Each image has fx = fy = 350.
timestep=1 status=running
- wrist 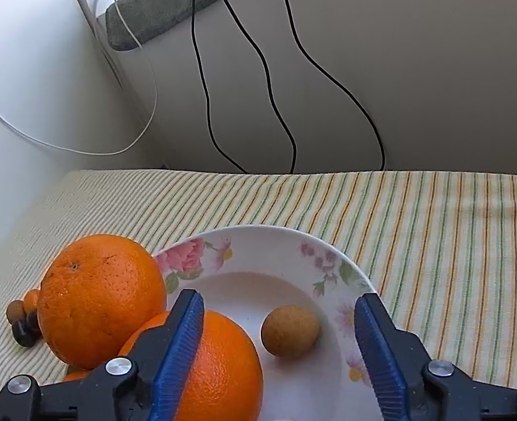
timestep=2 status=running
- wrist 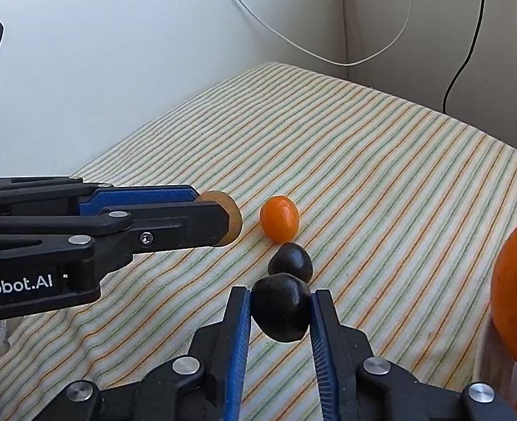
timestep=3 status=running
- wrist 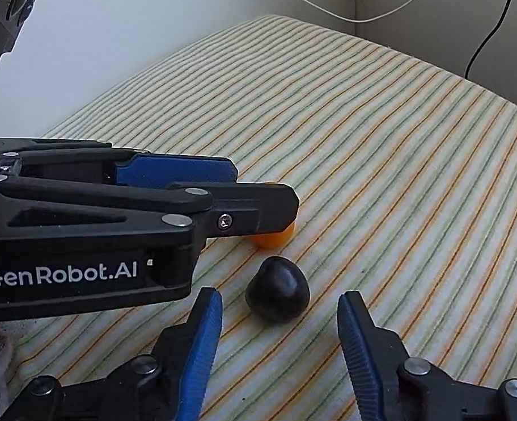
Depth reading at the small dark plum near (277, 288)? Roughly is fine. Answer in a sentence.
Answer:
The small dark plum near (277, 288) sits 129 mm from the camera.
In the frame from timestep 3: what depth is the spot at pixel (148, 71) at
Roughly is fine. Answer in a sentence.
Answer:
From where the picture was taken, the spot at pixel (148, 71) is about 290 mm away.
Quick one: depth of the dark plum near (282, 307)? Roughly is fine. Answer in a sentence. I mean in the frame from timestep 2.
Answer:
The camera is separated from the dark plum near (282, 307) by 108 mm.
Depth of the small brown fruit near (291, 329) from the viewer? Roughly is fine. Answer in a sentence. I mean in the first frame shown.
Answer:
The scene depth at the small brown fruit near (291, 329) is 151 mm.
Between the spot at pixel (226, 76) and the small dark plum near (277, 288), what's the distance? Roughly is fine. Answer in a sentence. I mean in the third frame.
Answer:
Measured point to point, the spot at pixel (226, 76) and the small dark plum near (277, 288) are 189 mm apart.
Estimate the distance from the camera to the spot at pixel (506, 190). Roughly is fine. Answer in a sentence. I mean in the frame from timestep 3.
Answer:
Looking through the camera, the spot at pixel (506, 190) is about 152 mm away.
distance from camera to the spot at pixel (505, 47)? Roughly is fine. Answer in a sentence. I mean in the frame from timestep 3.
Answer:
The estimated depth of the spot at pixel (505, 47) from the camera is 277 mm.
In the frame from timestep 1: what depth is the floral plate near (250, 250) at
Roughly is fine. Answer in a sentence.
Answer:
The camera sees the floral plate near (250, 250) at a depth of 201 mm.
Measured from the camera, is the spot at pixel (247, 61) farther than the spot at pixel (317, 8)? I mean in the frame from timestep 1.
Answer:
yes
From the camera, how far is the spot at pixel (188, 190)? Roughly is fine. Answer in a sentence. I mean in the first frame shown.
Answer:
Looking through the camera, the spot at pixel (188, 190) is about 319 mm away.
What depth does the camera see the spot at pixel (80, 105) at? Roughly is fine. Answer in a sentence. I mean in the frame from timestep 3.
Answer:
The distance between the lens and the spot at pixel (80, 105) is 276 mm.
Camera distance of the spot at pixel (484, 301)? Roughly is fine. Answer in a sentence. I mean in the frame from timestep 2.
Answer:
The spot at pixel (484, 301) is at a depth of 157 mm.
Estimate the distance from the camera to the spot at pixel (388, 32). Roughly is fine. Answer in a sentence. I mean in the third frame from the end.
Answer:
The estimated depth of the spot at pixel (388, 32) from the camera is 308 mm.
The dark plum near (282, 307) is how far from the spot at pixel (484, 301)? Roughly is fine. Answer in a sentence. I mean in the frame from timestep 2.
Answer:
The estimated distance from the dark plum near (282, 307) to the spot at pixel (484, 301) is 127 mm.
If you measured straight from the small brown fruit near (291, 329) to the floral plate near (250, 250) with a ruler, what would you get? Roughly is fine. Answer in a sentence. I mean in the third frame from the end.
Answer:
The real-world distance between the small brown fruit near (291, 329) and the floral plate near (250, 250) is approximately 61 mm.
